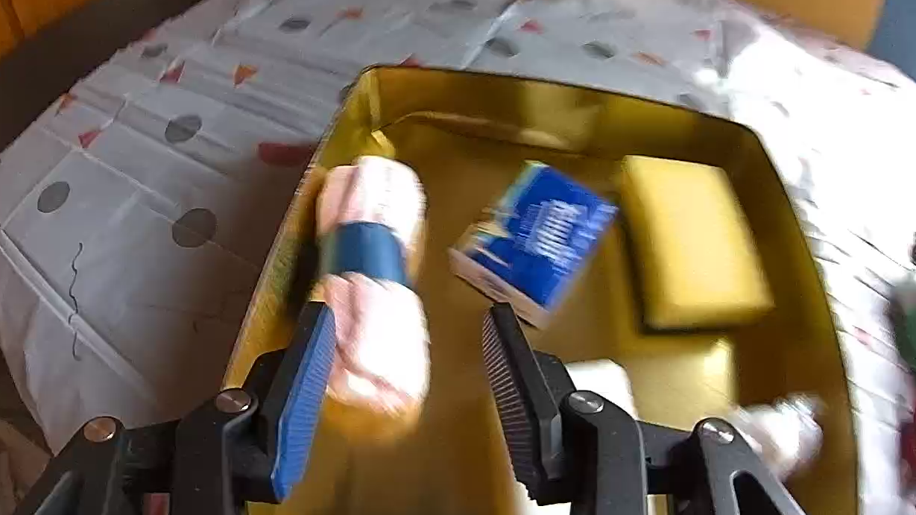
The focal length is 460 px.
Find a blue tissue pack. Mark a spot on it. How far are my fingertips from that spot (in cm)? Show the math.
Where the fingertips would meet: at (407, 310), depth ≈ 13.1 cm
Blue tissue pack: at (536, 238), depth ≈ 21.1 cm
Forward = object depth − fingertip depth = 21.1 − 13.1 = 8.0 cm
Right of the fingertips ≈ 6.1 cm
Down from the fingertips ≈ -1.2 cm
Distance = √(forward² + right² + down²) = √(8.0² + 6.1² + (-1.2)²) = 10.1 cm
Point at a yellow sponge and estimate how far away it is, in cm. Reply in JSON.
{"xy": [689, 228], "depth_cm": 21.0}
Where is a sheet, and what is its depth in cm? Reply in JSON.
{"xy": [118, 235], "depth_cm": 24.5}
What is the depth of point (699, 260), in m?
0.197
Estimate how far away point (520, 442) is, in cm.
7.2
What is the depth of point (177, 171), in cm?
28.4
